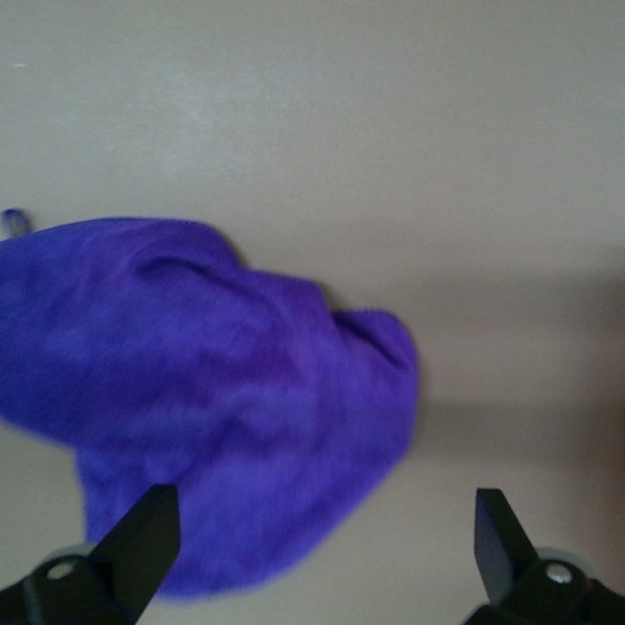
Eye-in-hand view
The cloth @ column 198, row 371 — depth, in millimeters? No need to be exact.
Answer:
Its depth is about 287 mm.
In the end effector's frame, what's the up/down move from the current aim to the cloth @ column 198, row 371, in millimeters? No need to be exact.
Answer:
It's 13 mm up.
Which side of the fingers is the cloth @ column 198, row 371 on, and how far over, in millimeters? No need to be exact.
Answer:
My estimate is 83 mm left.
